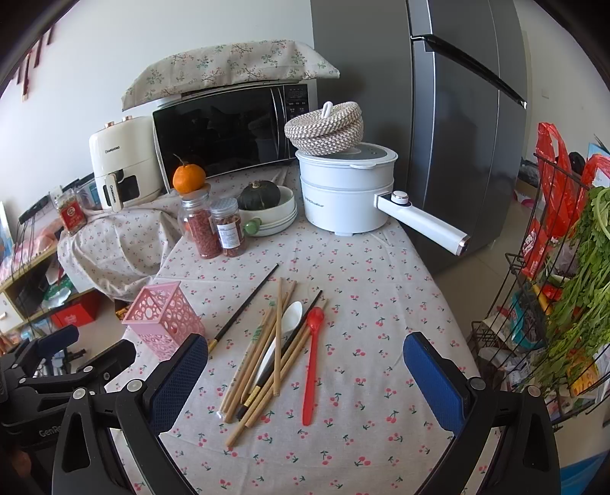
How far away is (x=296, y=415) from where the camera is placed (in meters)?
0.242

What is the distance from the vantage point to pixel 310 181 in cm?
48.2

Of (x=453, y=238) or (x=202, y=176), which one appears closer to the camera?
(x=453, y=238)

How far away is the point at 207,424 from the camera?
0.751ft

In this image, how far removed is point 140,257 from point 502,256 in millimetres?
1583

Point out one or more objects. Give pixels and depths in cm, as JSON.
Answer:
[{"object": "single black chopstick", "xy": [243, 306], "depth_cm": 38.4}, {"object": "red spoon", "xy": [312, 362], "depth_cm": 29.9}, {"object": "pink perforated utensil holder", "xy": [164, 320], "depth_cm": 24.3}, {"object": "white spoon", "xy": [284, 329], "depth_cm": 34.0}]

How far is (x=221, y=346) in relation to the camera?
0.327 metres

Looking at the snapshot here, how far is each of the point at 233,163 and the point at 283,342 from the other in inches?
20.77

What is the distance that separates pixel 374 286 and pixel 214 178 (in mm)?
552

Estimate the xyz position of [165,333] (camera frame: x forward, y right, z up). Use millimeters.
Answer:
(247, -176, -81)

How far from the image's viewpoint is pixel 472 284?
0.785 meters

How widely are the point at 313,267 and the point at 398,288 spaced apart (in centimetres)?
16.6

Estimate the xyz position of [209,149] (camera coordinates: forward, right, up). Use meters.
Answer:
(0.553, -0.270, 0.329)

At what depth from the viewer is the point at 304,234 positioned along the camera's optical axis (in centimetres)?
54.7

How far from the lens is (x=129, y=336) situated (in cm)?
33.2

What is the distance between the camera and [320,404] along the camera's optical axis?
0.827ft

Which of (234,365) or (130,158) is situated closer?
(234,365)

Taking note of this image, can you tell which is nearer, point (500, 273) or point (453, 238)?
point (453, 238)
